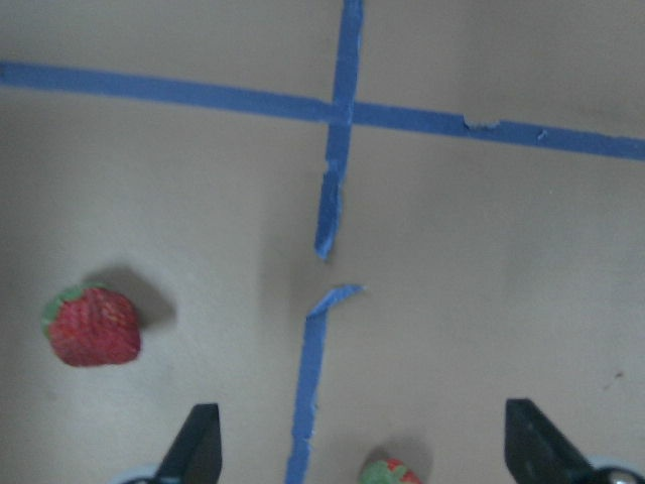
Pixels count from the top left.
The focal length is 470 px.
Seen from the wrist camera, the red strawberry seen at [91, 328] sits off the gripper axis vertically, at 2.6 cm up.
Along the tool axis, the red strawberry seen at [91, 328] sits beyond the tool tip by 1.1 cm.
The red strawberry seen at [91, 328] lies to the gripper's left.
